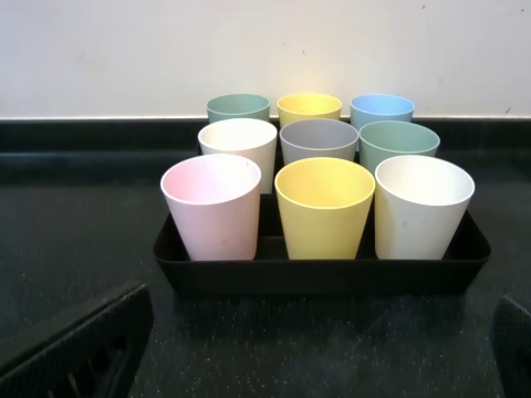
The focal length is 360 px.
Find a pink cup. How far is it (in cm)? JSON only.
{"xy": [211, 182], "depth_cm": 30.6}
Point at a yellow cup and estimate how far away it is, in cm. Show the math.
Pixel: (324, 186)
Edge pixels: (324, 157), (324, 258)
Size in the image = 258 - 157 = 101 px
Physical size ~ 8.0 cm
Distance = focal length * physical size / size in the image = 360 * 8.0 / 101 = 28.5 cm
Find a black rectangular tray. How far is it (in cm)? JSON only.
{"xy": [270, 274], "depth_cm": 27.1}
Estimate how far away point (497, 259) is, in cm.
32.8
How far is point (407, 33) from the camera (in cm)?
43.6
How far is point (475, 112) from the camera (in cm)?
49.0
